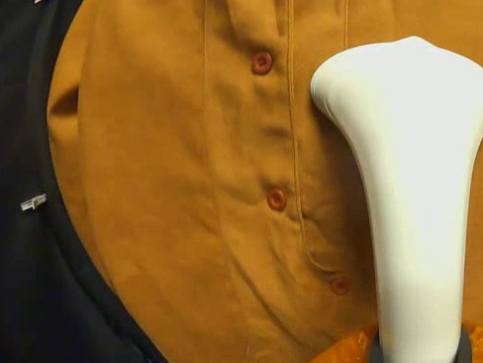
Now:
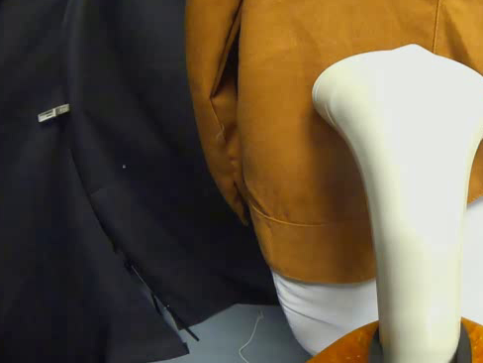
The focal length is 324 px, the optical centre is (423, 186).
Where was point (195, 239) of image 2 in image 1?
hidden
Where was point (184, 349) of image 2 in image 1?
out of view
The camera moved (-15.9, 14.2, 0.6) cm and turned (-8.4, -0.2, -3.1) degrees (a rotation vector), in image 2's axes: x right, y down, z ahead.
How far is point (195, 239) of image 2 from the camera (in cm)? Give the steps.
Same point in image 1: hidden, so can't triangulate
Depth by eye ≈ 71.7 cm
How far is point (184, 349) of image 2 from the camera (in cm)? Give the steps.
Same point in image 1: out of view, so can't triangulate
Depth by eye ≈ 92.8 cm
